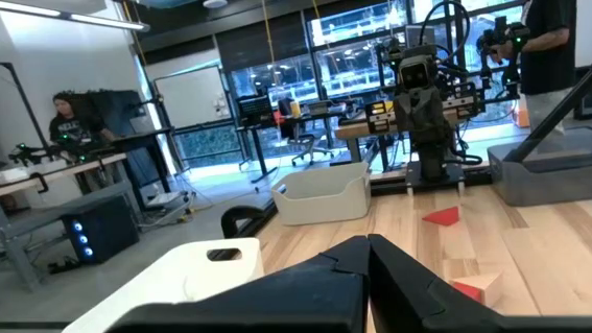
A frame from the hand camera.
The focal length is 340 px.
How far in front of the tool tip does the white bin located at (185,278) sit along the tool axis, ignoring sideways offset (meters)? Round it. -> around 0.32 m
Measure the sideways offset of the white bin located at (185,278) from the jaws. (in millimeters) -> 224 mm left
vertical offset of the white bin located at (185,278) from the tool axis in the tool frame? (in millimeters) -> 227 mm down
